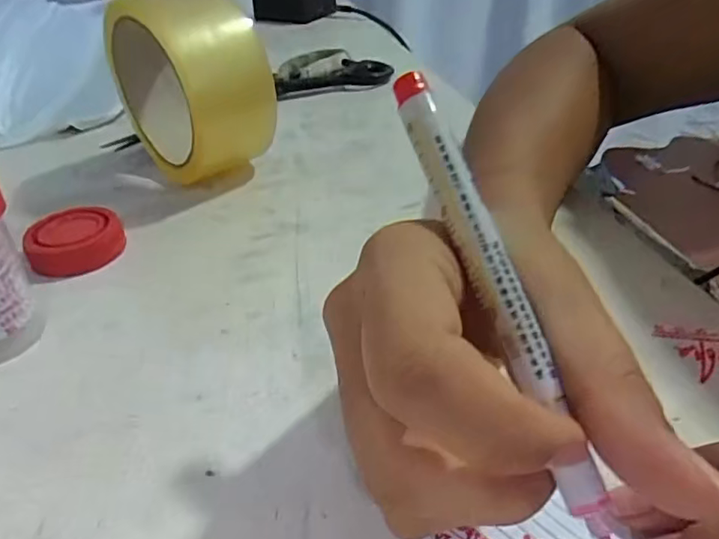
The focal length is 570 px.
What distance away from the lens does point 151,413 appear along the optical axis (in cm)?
19.2

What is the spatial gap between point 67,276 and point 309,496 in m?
0.164

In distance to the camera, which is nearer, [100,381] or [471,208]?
[471,208]

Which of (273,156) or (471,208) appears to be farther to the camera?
(273,156)

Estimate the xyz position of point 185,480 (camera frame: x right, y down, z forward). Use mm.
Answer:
(-52, 63, 171)

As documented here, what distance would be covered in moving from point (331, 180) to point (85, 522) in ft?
0.711

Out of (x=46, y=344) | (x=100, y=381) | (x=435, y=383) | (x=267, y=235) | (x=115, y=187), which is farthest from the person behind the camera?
(x=115, y=187)

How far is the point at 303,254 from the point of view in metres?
0.271

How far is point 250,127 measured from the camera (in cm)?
32.9

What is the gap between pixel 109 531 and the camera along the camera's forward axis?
159mm

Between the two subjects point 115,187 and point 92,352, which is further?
point 115,187

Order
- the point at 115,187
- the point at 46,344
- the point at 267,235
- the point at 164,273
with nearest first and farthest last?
the point at 46,344 → the point at 164,273 → the point at 267,235 → the point at 115,187

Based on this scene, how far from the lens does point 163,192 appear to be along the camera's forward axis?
1.046ft

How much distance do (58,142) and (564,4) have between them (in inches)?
39.60

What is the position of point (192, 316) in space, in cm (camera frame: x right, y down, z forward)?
(-6.8, 1.9, 23.1)

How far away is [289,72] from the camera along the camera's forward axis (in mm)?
460

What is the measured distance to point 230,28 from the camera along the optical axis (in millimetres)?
295

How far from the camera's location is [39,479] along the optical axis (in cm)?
17.3

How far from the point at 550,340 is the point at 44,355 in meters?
0.190

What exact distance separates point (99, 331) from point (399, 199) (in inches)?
6.41

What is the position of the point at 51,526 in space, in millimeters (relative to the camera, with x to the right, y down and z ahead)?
(-87, 72, 160)

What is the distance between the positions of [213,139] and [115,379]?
152 millimetres

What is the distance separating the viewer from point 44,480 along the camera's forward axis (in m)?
0.172
